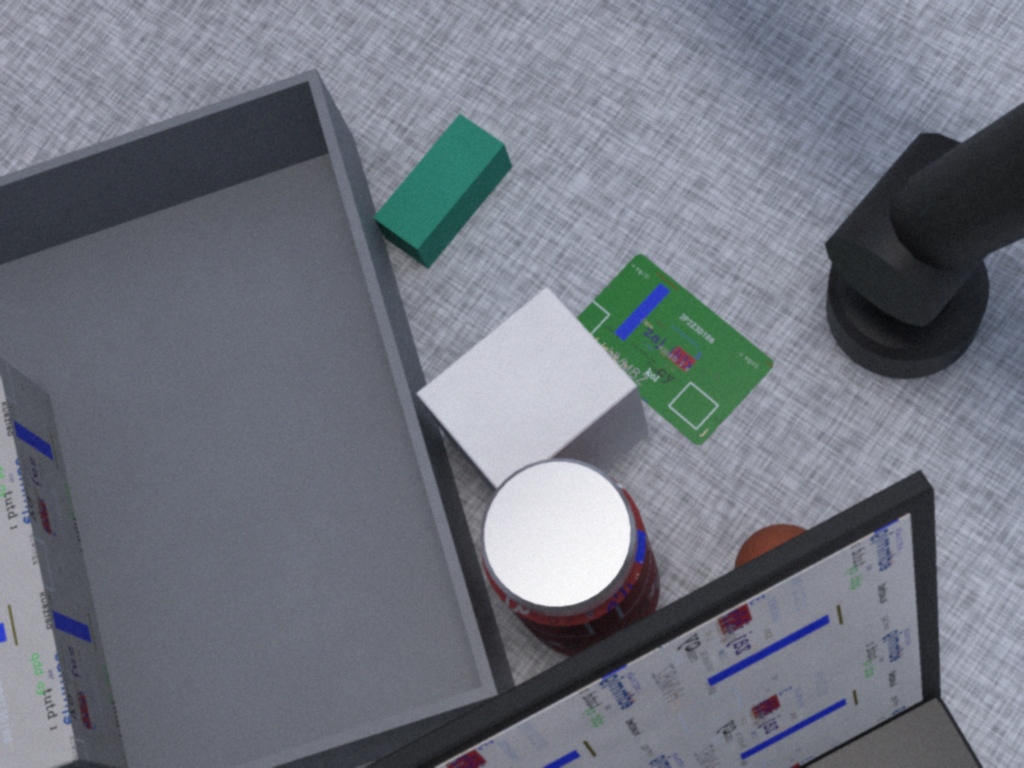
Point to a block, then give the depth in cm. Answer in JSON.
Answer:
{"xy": [443, 191], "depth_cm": 77.9}

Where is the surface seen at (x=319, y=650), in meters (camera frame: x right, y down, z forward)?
(-0.088, 0.122, 0.747)

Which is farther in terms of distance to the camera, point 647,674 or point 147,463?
point 147,463

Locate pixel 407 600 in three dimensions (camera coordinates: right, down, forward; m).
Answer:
(-0.048, 0.099, 0.748)

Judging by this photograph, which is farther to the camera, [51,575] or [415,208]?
[415,208]

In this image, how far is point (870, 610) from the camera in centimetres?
56.9

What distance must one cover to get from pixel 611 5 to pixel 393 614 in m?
0.325

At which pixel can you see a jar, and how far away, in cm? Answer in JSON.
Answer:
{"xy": [568, 553], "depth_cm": 62.2}

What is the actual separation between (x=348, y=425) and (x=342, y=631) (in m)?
0.098

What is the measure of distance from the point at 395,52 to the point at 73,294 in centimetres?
20.4

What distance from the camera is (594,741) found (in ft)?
1.817

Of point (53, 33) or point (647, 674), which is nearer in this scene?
point (647, 674)

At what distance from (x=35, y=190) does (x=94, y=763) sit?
0.268m

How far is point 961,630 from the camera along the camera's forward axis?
0.711 metres

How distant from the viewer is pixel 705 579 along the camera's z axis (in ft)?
2.407

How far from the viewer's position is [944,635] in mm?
712

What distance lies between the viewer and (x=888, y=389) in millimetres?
747

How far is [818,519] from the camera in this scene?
0.734 m

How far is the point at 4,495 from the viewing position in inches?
28.49
